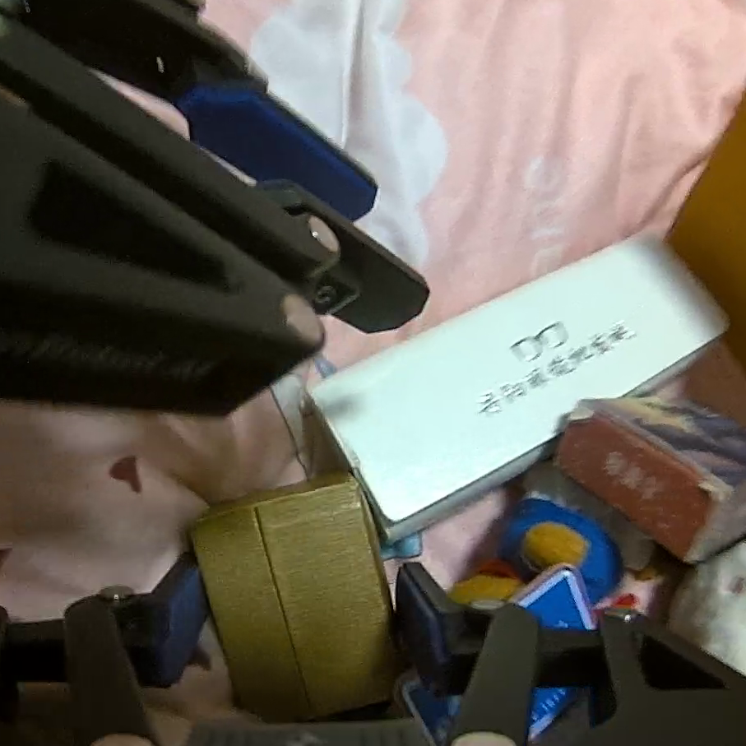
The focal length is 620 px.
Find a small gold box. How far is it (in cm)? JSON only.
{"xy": [289, 561], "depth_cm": 13.1}
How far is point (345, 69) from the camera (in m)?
0.25
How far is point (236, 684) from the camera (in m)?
0.13
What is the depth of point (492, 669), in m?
0.07
